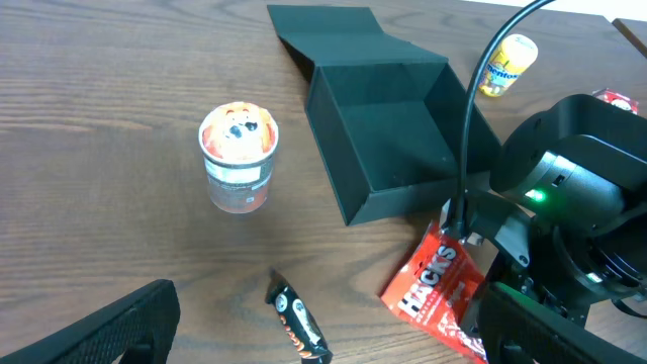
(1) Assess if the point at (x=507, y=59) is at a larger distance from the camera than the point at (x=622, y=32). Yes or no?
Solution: No
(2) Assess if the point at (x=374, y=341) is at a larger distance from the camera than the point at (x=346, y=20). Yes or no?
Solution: No
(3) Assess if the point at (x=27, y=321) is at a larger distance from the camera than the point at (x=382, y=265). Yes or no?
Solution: No
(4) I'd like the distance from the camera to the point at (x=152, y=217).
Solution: 13.2 in
